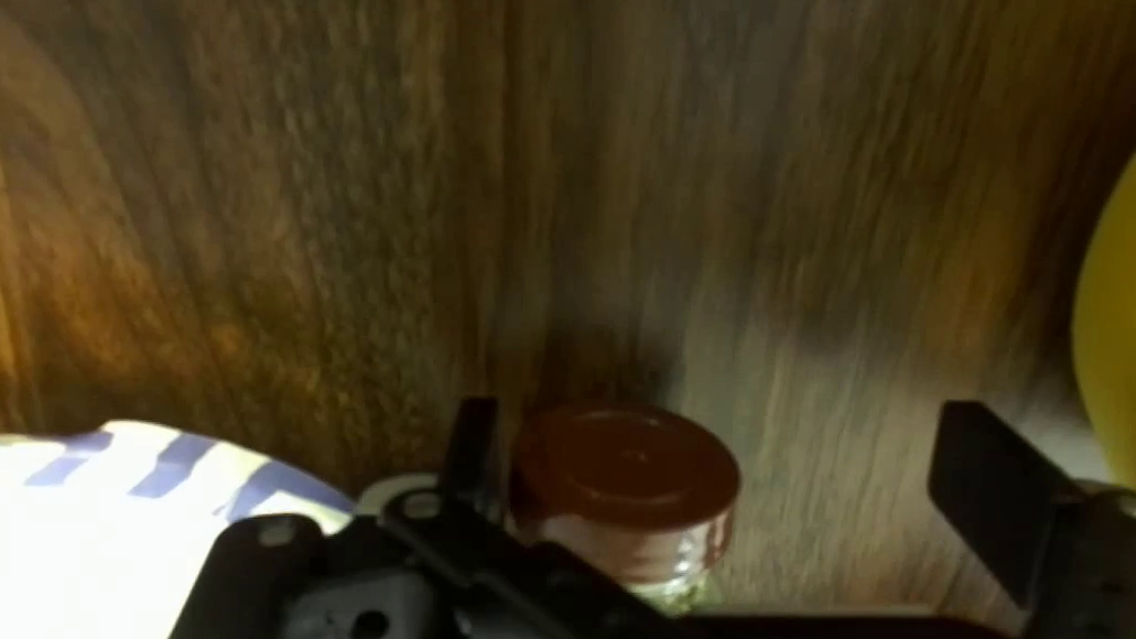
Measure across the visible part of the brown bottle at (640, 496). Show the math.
Real span ≈ 4.4 cm
Edges: (520, 430), (727, 543)
Apparent span = √((727 - 520)² + (543 - 430)²) = 236 px
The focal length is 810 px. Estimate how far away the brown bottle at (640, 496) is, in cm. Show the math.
Distance = focal length × real span / apparent span = 810 × 4.4 / 236 = 15.1 cm
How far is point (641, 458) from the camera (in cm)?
15.4
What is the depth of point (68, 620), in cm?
15.3
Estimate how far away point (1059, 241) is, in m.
0.173
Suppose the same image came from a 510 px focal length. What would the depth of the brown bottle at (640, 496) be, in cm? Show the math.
Distance = focal length × real span / apparent span = 510 × 4.4 / 236 = 9.5 cm
